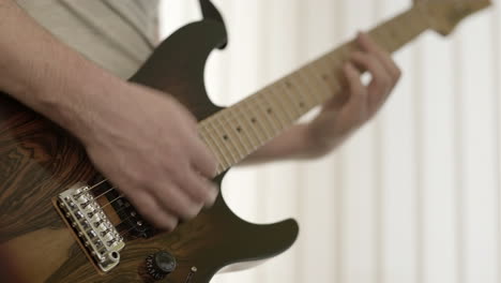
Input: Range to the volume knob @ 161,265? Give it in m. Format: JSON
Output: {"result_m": 0.782}
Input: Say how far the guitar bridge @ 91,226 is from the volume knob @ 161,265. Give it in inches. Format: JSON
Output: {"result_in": 2.8}
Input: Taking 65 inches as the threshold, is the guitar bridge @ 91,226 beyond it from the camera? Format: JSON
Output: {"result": false}
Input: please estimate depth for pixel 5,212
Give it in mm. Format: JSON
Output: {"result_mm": 744}
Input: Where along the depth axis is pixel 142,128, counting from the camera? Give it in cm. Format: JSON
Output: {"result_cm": 79.5}
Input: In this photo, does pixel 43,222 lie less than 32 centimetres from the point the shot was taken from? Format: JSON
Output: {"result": false}
